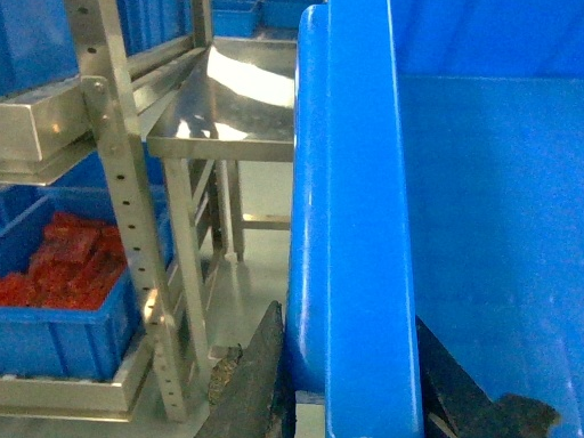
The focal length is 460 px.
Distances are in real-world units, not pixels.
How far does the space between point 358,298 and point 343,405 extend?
0.017 meters

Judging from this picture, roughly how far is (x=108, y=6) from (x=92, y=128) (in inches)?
6.71

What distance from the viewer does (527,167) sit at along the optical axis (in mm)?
271

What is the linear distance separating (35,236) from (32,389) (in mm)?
431

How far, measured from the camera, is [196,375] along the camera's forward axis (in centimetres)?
115.0

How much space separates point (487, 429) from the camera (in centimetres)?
6.6

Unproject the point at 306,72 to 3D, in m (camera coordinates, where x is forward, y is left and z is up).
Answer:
(0.113, -0.004, 0.036)

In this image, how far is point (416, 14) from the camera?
23.9 centimetres

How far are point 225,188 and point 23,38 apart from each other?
2.830 ft

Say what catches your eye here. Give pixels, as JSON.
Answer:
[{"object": "shiny steel table", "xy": [234, 103]}]

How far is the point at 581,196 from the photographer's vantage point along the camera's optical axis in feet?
0.860

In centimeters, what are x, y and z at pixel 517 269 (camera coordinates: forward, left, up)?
(24.3, -12.0, -2.7)

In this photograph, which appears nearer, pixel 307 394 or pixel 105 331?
pixel 307 394

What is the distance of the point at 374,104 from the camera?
3.64 inches

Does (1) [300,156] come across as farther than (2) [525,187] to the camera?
No

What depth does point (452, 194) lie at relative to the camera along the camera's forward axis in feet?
0.861

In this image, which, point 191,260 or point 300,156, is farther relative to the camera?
point 191,260

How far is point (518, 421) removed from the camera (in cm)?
6.6
